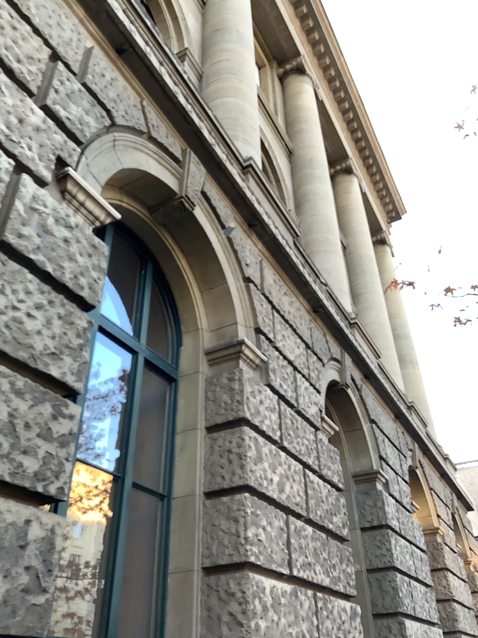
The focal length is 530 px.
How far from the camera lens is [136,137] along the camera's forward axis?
13.1 feet

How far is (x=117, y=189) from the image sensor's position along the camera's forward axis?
13.5ft

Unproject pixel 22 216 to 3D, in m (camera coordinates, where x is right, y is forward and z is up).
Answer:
(-1.03, 2.55, 0.46)

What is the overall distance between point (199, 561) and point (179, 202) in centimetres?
278

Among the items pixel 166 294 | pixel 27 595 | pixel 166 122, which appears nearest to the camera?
pixel 27 595

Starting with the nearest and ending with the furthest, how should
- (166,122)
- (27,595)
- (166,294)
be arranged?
(27,595), (166,122), (166,294)

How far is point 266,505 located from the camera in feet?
13.4

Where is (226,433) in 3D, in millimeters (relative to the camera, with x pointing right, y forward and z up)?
(-88, 4090, -928)

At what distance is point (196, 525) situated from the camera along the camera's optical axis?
12.5 ft

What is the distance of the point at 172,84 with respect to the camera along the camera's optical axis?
177 inches

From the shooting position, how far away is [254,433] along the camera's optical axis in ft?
14.2

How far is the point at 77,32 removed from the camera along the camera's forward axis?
3.61 m

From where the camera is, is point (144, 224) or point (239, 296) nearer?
point (144, 224)

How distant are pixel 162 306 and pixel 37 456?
254cm

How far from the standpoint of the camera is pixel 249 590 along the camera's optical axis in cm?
365

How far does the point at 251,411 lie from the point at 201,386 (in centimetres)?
46

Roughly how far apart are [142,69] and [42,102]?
4.55 feet

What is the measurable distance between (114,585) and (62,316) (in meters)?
1.71

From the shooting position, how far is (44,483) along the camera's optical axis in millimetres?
2234

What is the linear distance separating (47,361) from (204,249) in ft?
8.32

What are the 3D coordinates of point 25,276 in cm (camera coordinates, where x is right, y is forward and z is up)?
(-99, 247, 17)

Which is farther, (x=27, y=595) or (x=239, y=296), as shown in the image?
(x=239, y=296)
